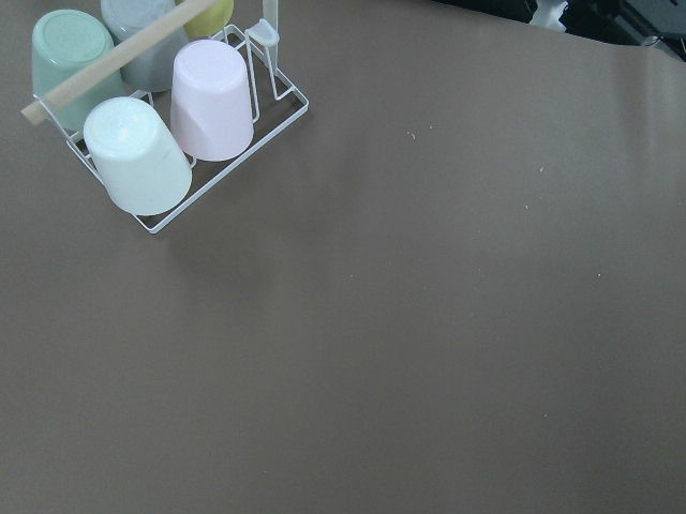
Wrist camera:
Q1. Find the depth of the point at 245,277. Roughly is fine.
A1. Close to 53 centimeters.

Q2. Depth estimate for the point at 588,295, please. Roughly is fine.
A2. Looks like 59 centimeters.

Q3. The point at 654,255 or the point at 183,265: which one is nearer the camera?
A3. Going with the point at 183,265.

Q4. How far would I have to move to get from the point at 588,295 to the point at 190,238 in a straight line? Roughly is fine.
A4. roughly 46 centimeters

